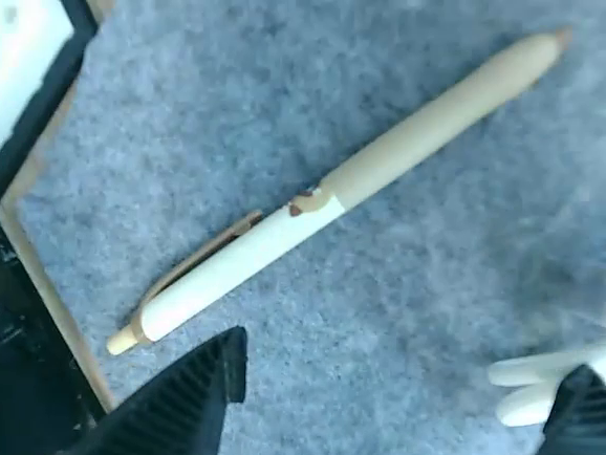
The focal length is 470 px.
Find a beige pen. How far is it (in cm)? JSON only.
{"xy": [339, 190], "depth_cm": 11.8}
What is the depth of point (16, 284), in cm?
13.3
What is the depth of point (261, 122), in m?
0.123
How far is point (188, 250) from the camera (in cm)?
13.2
